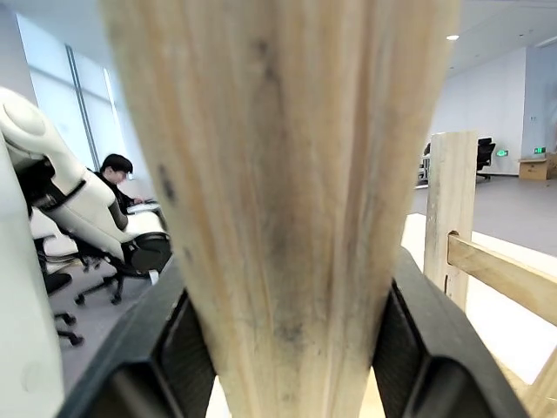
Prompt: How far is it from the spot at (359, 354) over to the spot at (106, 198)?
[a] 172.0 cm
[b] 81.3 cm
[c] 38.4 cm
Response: c

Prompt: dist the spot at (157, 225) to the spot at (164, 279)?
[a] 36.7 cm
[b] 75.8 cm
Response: a

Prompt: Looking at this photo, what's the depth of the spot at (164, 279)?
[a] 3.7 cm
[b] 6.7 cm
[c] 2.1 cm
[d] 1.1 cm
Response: b

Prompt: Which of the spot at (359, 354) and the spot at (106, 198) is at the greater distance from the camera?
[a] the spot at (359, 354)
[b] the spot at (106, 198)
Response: b

